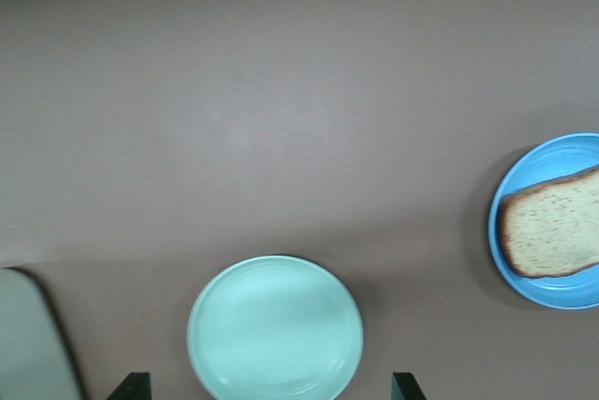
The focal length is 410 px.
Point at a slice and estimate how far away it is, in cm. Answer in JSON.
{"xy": [562, 226], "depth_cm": 45.2}
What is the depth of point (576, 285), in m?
0.47
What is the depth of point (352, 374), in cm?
47.6
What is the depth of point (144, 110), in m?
0.46
